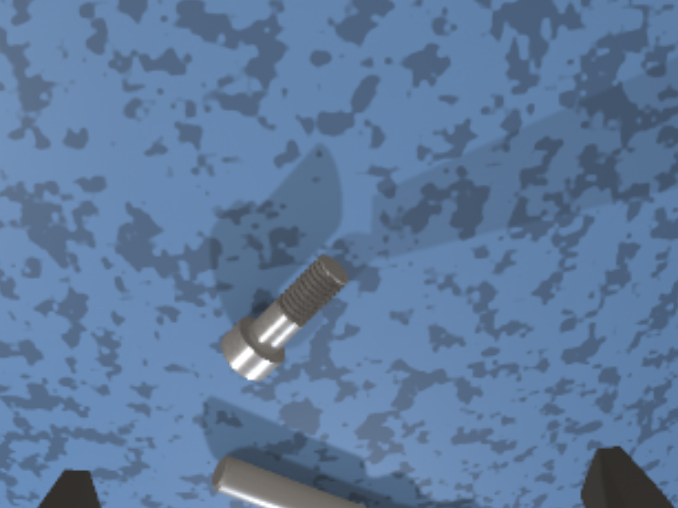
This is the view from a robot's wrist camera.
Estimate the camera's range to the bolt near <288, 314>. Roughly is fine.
about 0.18 meters
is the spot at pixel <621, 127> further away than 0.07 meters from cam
yes
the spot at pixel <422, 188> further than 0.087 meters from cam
yes
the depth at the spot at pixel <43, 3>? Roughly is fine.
about 0.14 meters
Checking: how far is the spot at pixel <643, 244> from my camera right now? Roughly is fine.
about 0.19 meters
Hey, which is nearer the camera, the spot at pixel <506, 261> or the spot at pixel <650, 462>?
the spot at pixel <506, 261>
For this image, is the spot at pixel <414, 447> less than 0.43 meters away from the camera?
yes
